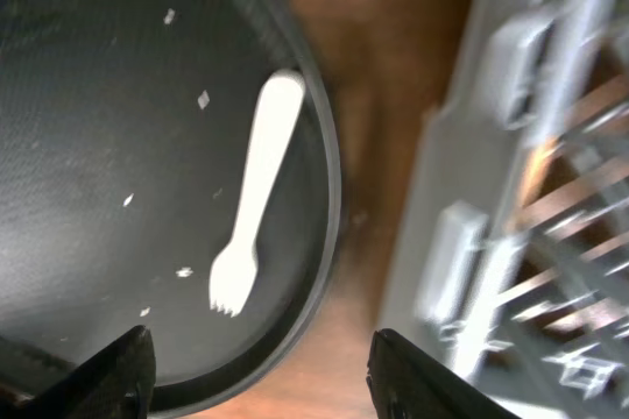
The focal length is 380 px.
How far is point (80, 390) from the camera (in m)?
0.06
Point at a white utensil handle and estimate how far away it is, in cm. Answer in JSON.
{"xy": [282, 92], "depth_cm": 21.5}
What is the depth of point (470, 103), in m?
0.17
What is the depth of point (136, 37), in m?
0.23
